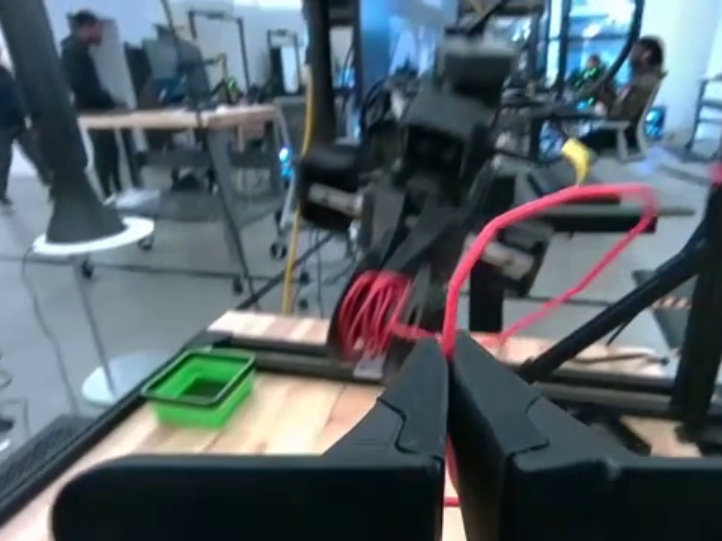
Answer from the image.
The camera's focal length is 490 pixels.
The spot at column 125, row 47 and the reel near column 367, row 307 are 4.10 m apart.
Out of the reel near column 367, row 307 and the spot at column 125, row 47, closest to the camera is the reel near column 367, row 307.
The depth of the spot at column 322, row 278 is 2.79 m.
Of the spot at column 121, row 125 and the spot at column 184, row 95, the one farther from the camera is the spot at column 184, row 95.
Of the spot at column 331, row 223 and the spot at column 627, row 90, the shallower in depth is the spot at column 331, row 223.
